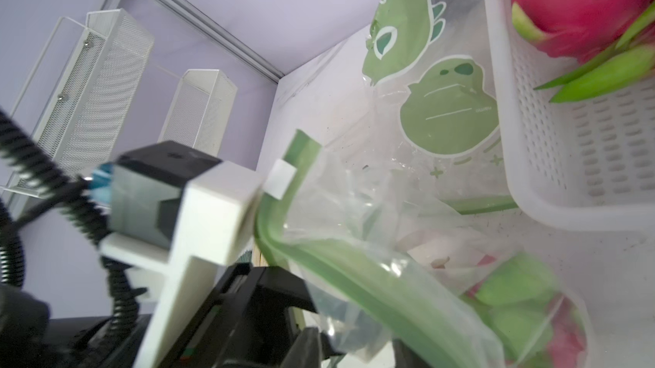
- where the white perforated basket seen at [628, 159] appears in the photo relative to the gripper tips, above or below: Above.
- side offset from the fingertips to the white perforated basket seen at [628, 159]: 24 cm to the right.
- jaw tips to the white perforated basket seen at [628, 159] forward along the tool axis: 16 cm.
